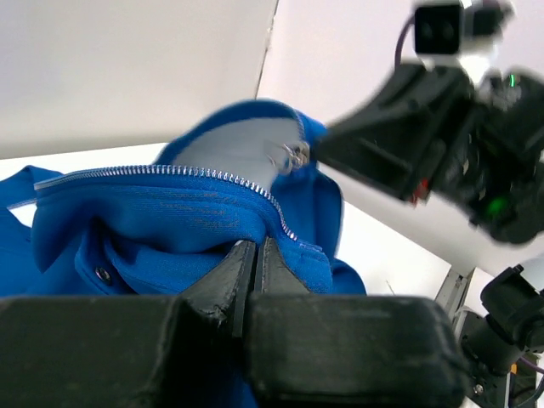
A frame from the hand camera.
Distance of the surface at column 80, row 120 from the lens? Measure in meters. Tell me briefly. The surface at column 80, row 120 lies at roughly 0.673m from the camera.
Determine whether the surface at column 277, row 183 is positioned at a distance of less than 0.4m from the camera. yep
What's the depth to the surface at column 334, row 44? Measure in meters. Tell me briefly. In this image, the depth of the surface at column 334, row 44 is roughly 0.833m.
